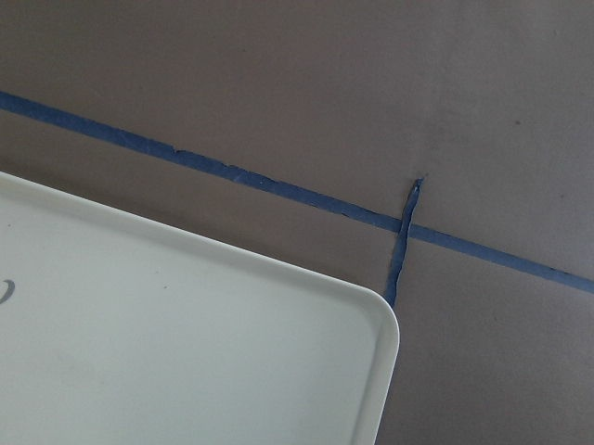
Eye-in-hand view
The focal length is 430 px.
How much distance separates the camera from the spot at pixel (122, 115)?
roughly 0.262 meters
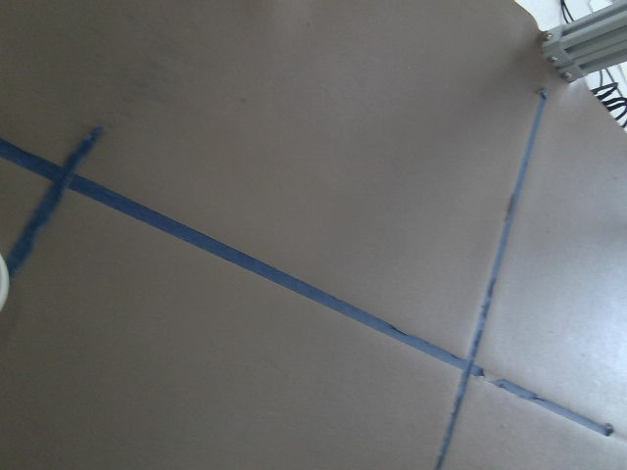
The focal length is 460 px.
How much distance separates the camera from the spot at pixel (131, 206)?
roughly 0.297 meters
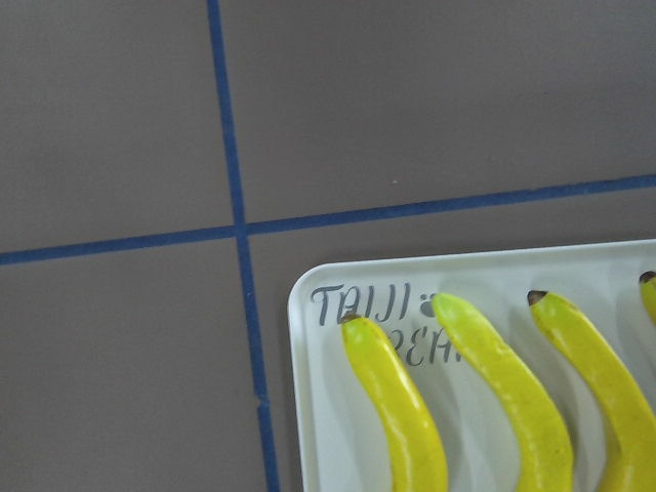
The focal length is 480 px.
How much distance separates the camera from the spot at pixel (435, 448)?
roughly 0.336 meters
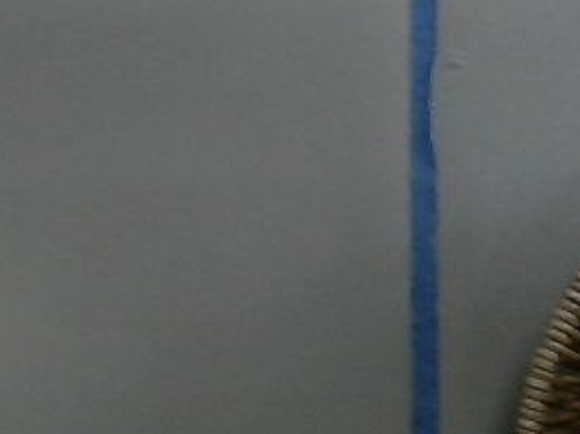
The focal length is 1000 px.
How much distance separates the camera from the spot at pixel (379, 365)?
roughly 0.369 meters
